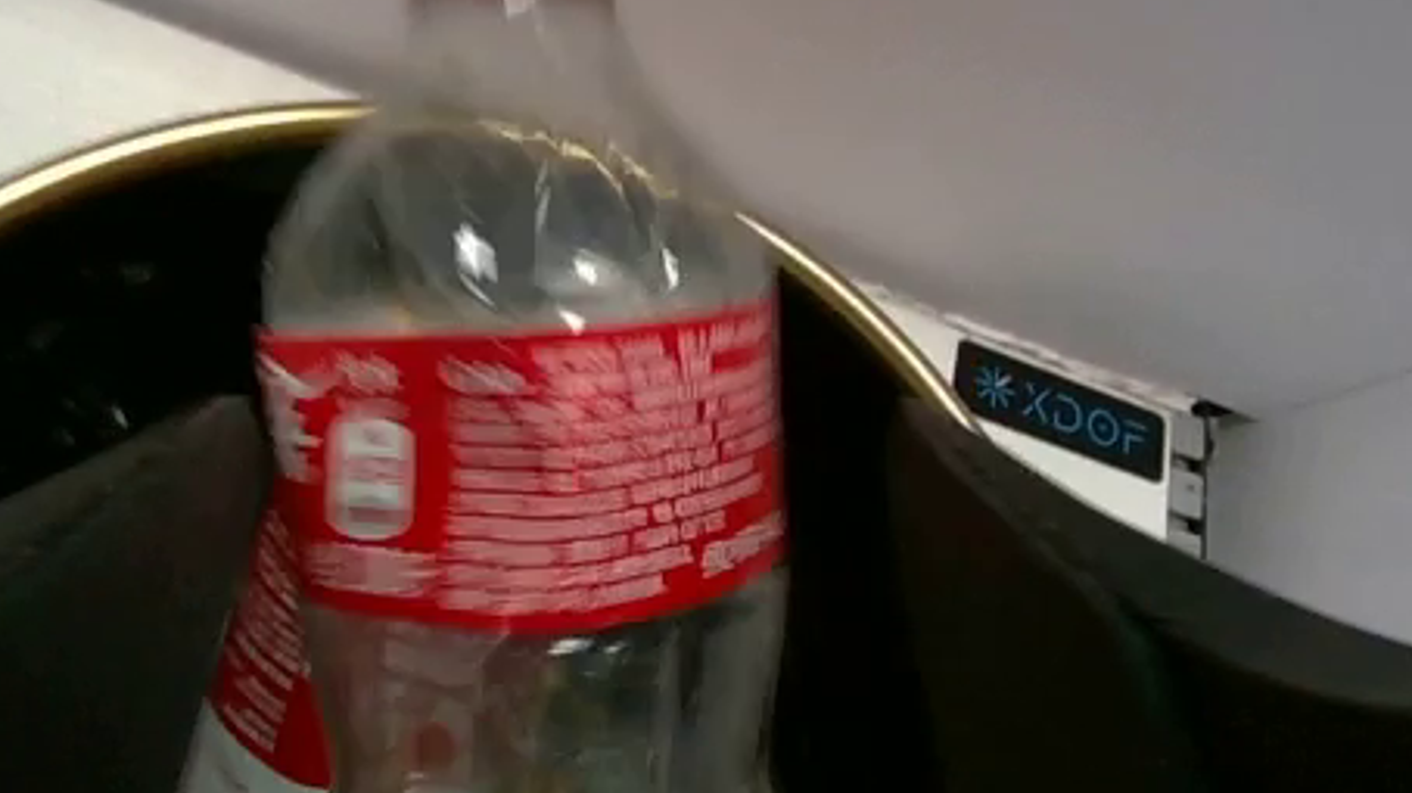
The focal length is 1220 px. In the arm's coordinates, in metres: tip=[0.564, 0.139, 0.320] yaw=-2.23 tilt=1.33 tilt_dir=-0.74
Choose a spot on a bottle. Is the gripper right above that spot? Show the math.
Bottle: pixel (514, 359)
Spot straight below the gripper: (571, 427)
Offset right in the image ≈ -0.010 m
Offset up in the image ≈ 0.002 m
Image right, in the arm's axes = (cos(yaw), sin(yaw)) = (cos(-2.23), sin(-2.23)) = (-0.612, -0.790)
Image up, in the arm's axes = (-sin(yaw), cos(yaw)) = (0.790, -0.612)
Move = offset right × image right + offset up × image up = -0.010 × (-0.612, -0.790) + 0.002 × (0.790, -0.612) = (0.008, 0.007) m
Target = tip + move = (0.564, 0.139) + (0.008, 0.007) = (0.572, 0.146) m
Distance to move = √(0.008² + 0.007²) = 0.011 m
Lined up (within 0.02 m)? 0.011 < 0.02, so yes
